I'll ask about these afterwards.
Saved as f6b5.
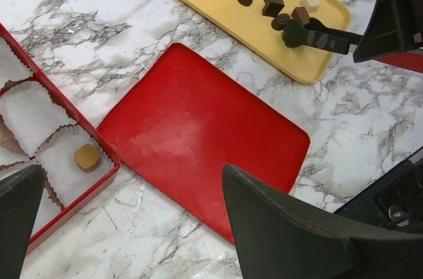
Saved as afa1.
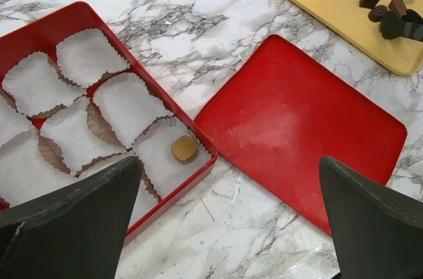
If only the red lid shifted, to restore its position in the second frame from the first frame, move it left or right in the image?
right

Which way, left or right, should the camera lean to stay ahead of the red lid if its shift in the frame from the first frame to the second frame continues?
right

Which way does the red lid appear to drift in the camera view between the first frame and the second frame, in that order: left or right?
right

